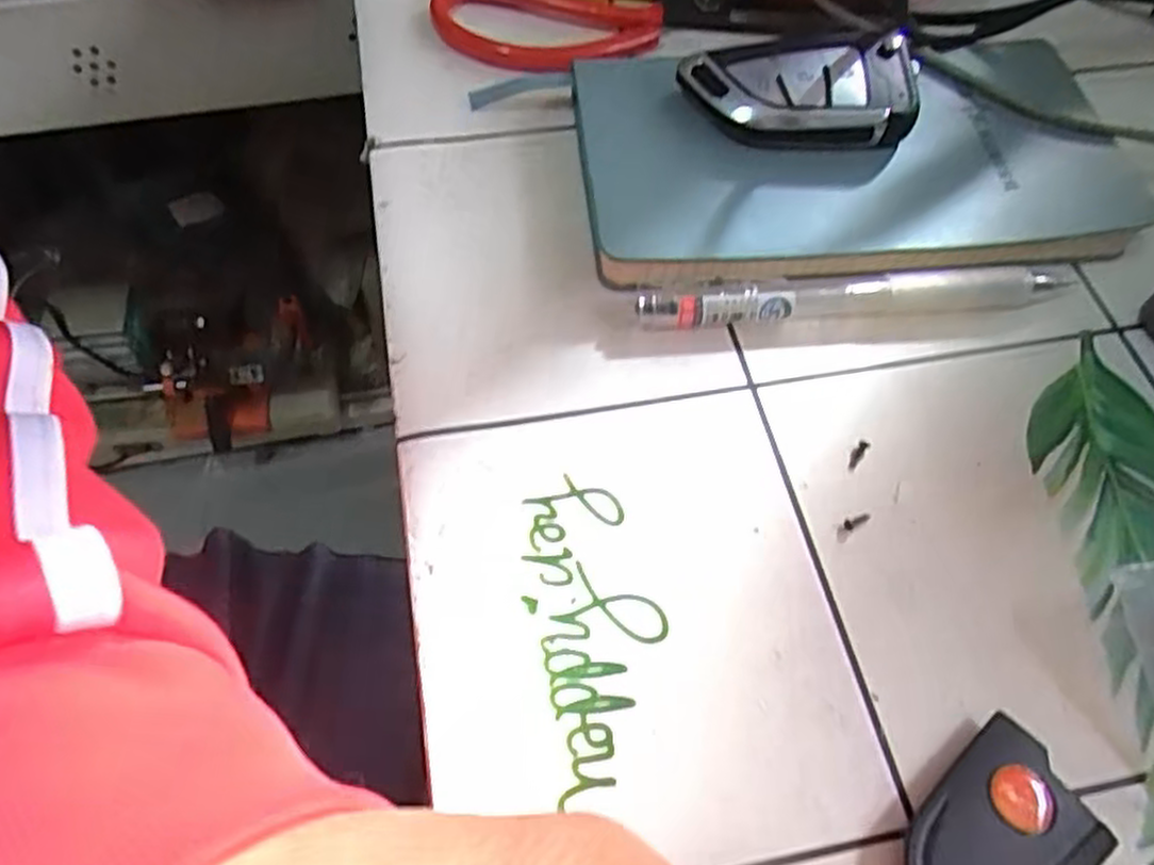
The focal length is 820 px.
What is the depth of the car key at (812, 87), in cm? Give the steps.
Edges: (680, 87), (919, 68)
Physical size across the line of sight ≈ 7.9 cm
Size in the image = √((919 - 680)² + (87 - 68)²) = 240 px
Depth = focal length · physical size / size in the image = 820 · 7.9 / 240 = 27.0 cm
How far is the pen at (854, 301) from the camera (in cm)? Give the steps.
Edges: (634, 312), (1071, 282)
Physical size across the line of sight ≈ 13.3 cm
Size in the image = √((1071 - 634)² + (312 - 282)²) = 438 px
Depth = focal length · physical size / size in the image = 820 · 13.3 / 438 = 24.9 cm
